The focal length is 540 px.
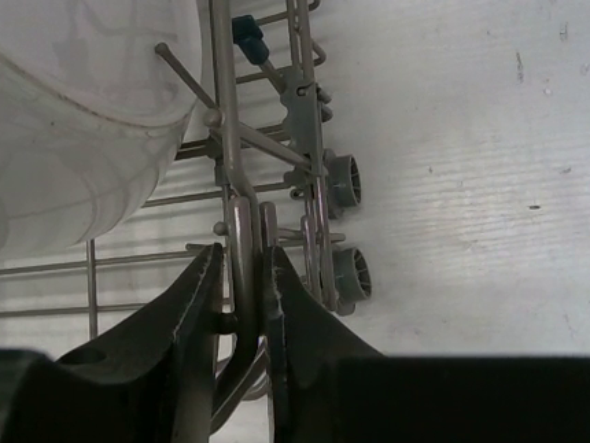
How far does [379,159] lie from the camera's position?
0.941 ft

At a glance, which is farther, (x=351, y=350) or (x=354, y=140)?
(x=354, y=140)

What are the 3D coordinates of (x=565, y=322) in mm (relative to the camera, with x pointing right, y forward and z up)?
(124, 253, -46)

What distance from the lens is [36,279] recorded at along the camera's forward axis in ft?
1.17

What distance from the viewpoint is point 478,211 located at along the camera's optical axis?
26.9 cm

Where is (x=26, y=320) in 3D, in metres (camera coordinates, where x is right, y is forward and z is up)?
(-0.182, 0.357, -0.067)

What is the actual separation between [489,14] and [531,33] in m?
0.02

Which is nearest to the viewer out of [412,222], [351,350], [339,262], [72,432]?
[72,432]

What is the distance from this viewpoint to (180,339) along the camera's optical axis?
84 millimetres

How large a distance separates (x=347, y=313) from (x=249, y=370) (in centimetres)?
13.5

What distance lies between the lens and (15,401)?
0.105ft

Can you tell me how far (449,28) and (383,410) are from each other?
281mm

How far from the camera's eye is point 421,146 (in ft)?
0.92

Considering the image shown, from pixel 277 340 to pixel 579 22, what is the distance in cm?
25.0

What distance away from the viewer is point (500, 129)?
26.8cm

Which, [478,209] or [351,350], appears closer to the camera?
[351,350]

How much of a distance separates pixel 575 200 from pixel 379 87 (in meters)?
0.11

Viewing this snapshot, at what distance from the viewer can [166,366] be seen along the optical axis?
7.1 centimetres

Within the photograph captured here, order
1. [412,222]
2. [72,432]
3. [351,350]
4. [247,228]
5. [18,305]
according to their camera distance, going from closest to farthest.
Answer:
[72,432]
[351,350]
[247,228]
[412,222]
[18,305]

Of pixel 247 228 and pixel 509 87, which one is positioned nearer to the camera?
pixel 247 228

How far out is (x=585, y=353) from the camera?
0.25 metres

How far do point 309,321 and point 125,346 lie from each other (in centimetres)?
3.1

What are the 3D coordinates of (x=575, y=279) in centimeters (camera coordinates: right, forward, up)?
(12.8, 25.3, -2.6)
